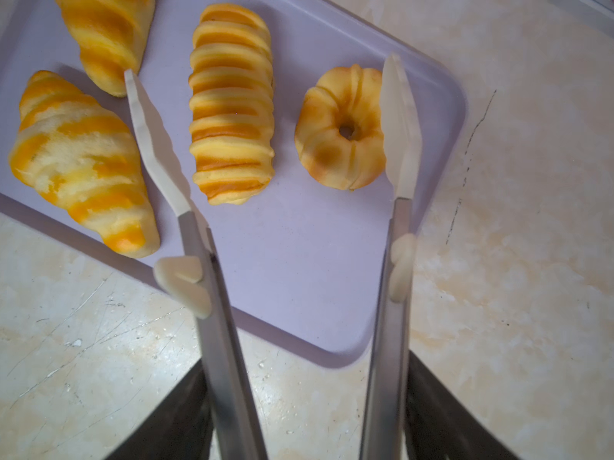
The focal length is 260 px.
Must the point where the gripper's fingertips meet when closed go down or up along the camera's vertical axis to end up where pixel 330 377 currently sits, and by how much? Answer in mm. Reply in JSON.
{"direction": "down", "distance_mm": 78}

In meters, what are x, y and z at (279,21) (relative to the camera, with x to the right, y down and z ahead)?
(-0.025, -0.179, 0.234)

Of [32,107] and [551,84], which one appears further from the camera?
[551,84]

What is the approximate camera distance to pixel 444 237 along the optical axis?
24.7cm

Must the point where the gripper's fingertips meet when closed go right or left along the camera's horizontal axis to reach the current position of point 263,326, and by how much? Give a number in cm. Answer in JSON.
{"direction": "left", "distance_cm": 3.9}

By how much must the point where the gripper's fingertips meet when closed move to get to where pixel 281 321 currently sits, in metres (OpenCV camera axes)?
(-0.022, 0.028, 0.139)

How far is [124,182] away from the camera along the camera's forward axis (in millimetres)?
199

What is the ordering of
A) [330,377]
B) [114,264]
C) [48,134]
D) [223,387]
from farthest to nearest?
[330,377], [114,264], [48,134], [223,387]

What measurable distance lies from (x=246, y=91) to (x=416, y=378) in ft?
0.658

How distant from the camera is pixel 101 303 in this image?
22.6 cm

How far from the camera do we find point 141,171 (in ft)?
0.710

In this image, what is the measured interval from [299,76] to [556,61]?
0.839ft

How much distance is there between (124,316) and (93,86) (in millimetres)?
192

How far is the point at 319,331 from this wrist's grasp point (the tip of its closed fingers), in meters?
0.147

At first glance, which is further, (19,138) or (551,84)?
(551,84)

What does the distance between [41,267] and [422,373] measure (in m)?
0.303

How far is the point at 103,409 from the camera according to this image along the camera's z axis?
22.7cm

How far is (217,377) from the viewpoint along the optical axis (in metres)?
0.071

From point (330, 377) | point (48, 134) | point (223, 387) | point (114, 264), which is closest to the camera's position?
point (223, 387)

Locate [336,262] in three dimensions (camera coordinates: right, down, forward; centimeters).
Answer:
(2.7, 2.8, 23.8)

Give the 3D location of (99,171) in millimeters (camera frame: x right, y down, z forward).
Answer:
(-154, -40, 188)

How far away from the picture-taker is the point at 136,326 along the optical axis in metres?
0.228

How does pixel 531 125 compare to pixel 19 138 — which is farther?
pixel 531 125

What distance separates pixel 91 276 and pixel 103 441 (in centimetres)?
13.6

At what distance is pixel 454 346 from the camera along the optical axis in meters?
0.249

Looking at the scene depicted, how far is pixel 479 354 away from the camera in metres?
0.251

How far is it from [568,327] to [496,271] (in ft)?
0.300
